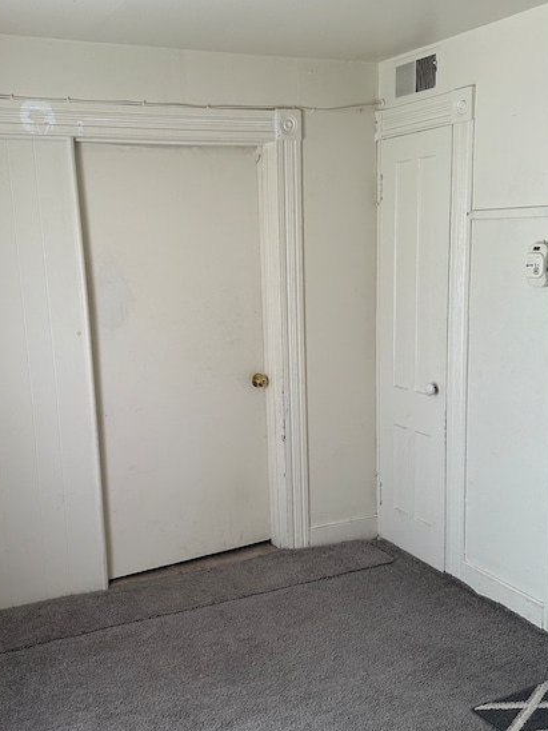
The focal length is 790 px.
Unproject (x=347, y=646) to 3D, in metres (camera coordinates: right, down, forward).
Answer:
(0.28, 1.09, 3.02)

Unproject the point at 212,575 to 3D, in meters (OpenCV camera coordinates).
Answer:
(-0.29, 0.98, 3.64)

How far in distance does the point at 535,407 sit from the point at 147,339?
5.45 feet

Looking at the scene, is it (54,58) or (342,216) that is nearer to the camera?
(54,58)

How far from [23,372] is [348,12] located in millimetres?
1868

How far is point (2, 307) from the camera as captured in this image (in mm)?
3173

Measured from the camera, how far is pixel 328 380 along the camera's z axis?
3865 mm

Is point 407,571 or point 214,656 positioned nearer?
point 214,656

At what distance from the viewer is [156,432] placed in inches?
142

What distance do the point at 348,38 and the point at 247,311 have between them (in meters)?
1.25

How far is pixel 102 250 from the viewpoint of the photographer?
11.2ft

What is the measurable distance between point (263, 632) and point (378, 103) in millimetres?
2450

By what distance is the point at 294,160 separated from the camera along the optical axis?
3.64 m

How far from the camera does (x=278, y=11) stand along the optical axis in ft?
9.32

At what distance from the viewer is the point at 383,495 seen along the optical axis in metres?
4.02

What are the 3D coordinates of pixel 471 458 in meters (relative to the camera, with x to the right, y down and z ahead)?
(0.85, 0.40, 3.42)

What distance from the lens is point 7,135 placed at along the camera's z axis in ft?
10.2

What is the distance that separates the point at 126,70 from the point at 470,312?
1.74 metres

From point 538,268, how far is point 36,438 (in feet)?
6.91

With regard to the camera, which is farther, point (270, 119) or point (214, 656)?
point (270, 119)

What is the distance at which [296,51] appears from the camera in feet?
11.4
